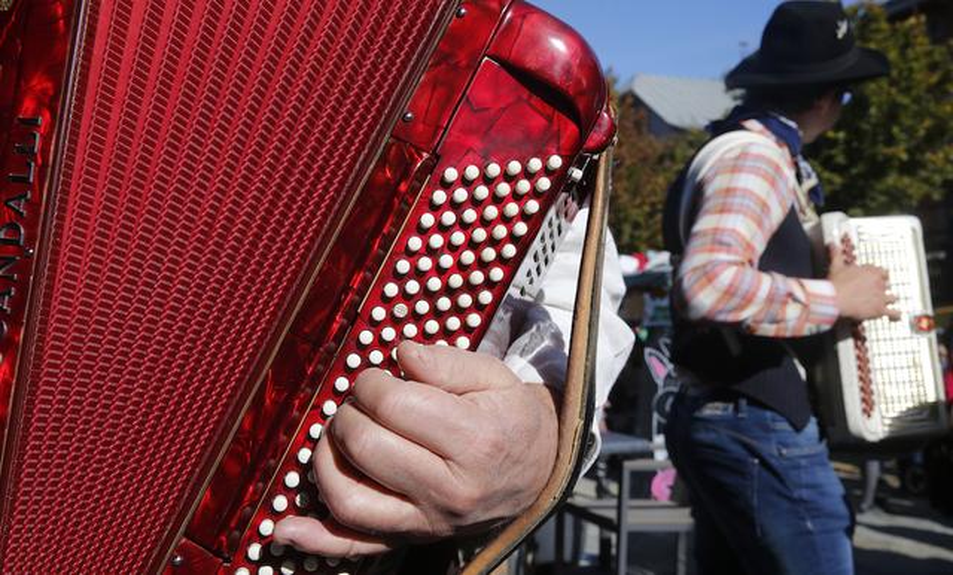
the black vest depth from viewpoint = 2.38 metres
